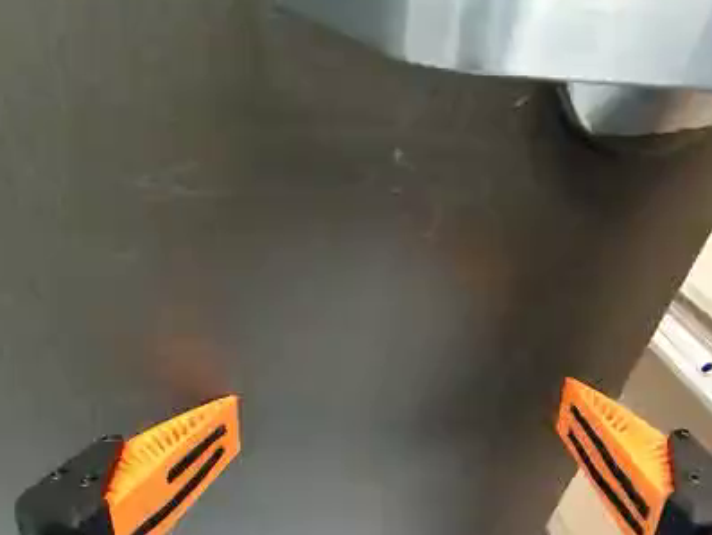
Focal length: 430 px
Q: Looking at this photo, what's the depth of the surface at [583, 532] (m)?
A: Around 0.836 meters.
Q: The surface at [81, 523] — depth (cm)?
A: It's about 10.4 centimeters away.
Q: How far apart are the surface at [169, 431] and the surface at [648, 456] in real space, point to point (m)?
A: Roughly 0.152 meters in a straight line.
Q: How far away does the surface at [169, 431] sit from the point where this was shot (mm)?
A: 143 millimeters, roughly.
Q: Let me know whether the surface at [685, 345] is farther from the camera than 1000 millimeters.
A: No.
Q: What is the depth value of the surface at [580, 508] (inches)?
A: 33.8 inches.
